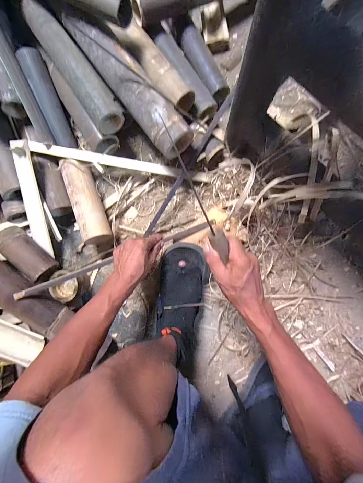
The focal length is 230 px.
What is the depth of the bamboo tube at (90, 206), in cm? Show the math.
Opposite edges: (70, 159), (100, 252)
Real span ≈ 25.7 cm
Span in the image = √((100 − 70)² + (252 − 159)²) = 98 px
Depth = focal length × real span / span in the image = 230 × 25.7 / 98 = 60.3 cm
